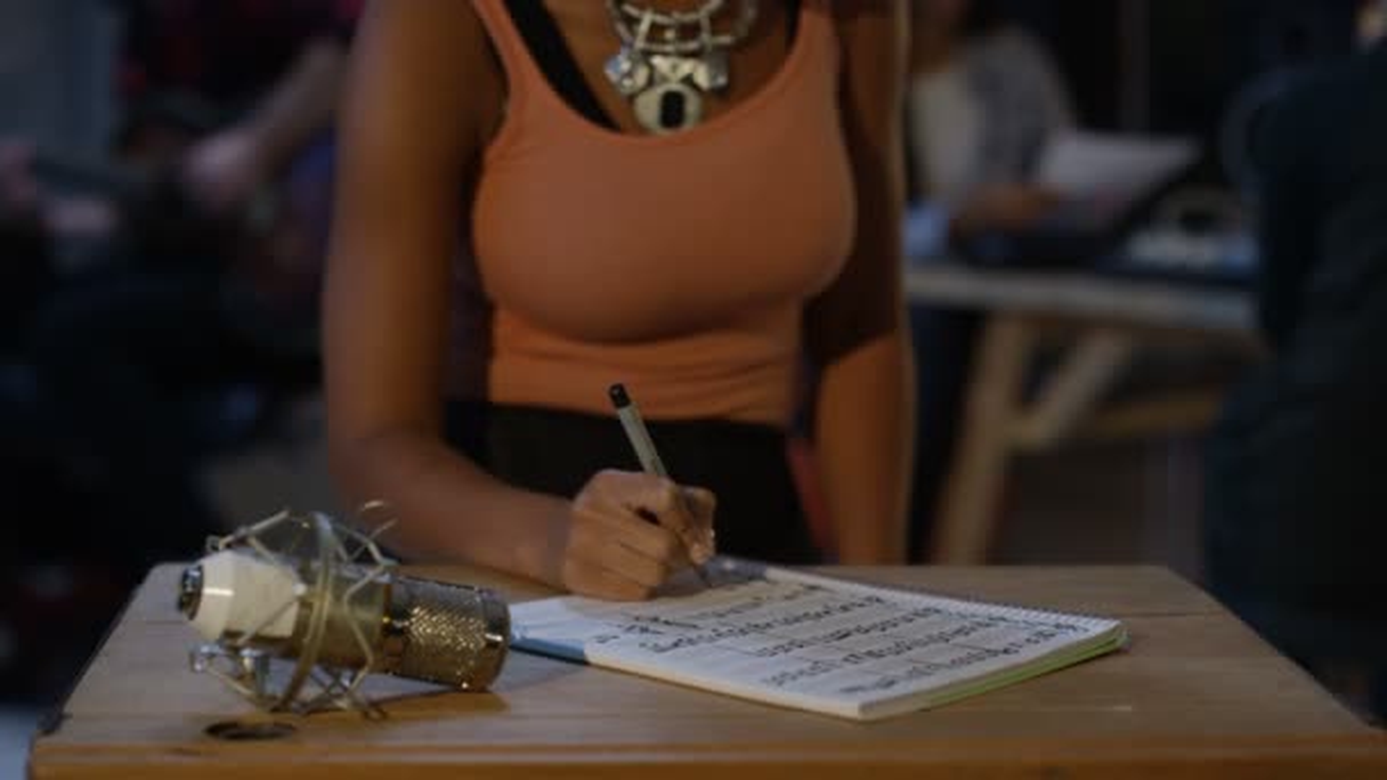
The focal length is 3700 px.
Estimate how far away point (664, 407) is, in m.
2.340
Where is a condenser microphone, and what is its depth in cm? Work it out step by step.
Location: (331, 616)
Edges: (179, 594), (507, 644)
Span in pixels = √((507 − 179)² + (644 − 594)²) = 332 px
Real span ≈ 15.5 cm
Depth = focal length × real span ÷ span in pixels = 3700 × 15.5 ÷ 332 = 172.7 cm
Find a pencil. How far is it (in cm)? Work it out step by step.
Location: (649, 455)
Edges: (614, 386), (710, 585)
Span in pixels = √((710 − 614)² + (585 − 386)²) = 221 px
Real span ≈ 11.7 cm
Depth = focal length × real span ÷ span in pixels = 3700 × 11.7 ÷ 221 = 195.9 cm
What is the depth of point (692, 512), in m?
1.955
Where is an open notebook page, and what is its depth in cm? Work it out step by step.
Location: (813, 642)
Edges: (516, 628), (1118, 646)
Span in pixels = √((1118 − 516)² + (646 − 628)²) = 602 px
Real span ≈ 30.5 cm
Depth = focal length × real span ÷ span in pixels = 3700 × 30.5 ÷ 602 = 187.5 cm
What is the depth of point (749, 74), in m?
2.344
